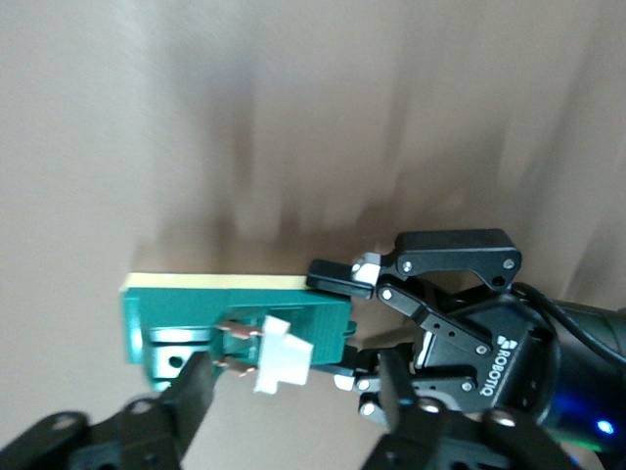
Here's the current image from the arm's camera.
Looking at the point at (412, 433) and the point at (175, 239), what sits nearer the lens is the point at (412, 433).
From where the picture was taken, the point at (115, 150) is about 0.18 m away.
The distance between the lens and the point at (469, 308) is 0.20 m.
